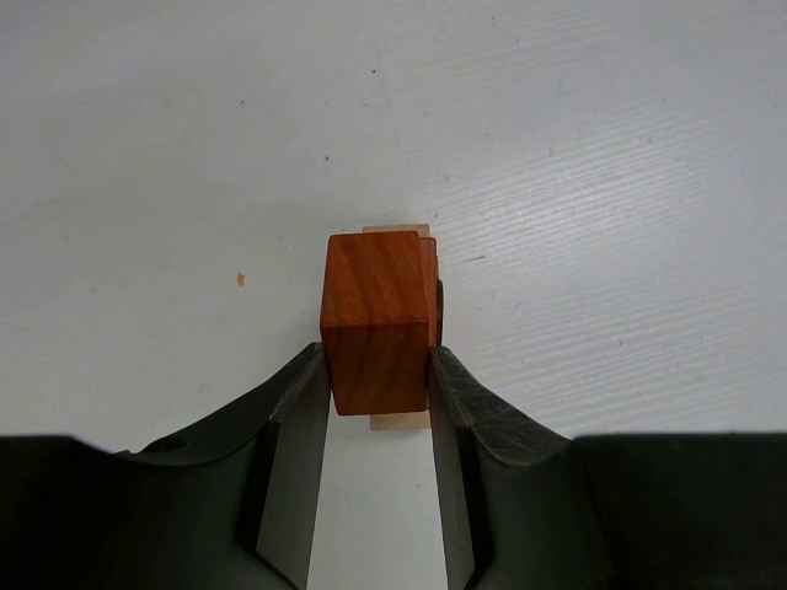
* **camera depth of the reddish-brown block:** 129 millimetres
